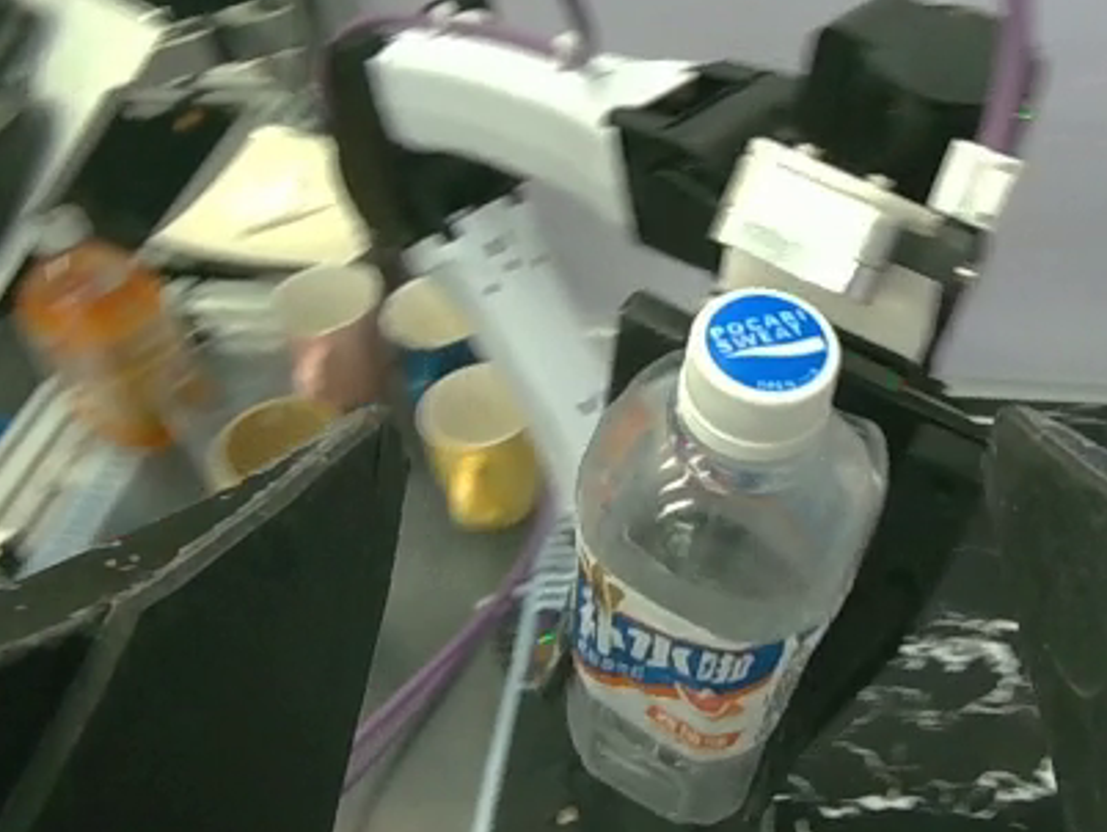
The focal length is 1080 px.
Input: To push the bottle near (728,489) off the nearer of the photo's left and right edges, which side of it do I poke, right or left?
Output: left
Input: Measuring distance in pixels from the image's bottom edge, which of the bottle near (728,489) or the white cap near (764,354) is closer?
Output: the bottle
